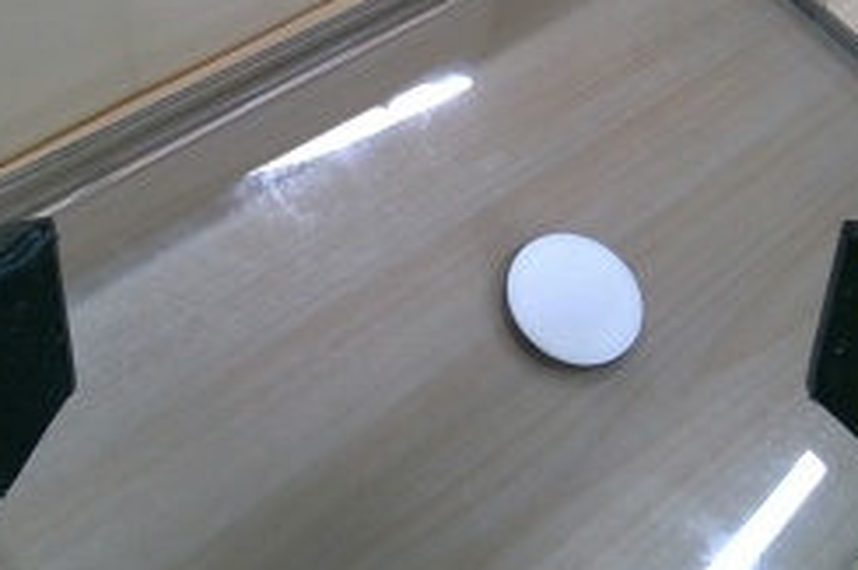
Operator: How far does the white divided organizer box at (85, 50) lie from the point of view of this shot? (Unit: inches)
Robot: I'd say 6.6 in.
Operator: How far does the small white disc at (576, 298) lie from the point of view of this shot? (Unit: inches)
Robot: I'd say 7.5 in.
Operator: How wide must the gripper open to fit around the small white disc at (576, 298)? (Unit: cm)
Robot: Close to 3.6 cm.
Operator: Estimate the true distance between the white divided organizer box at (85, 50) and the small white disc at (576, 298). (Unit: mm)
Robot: It's about 129 mm.
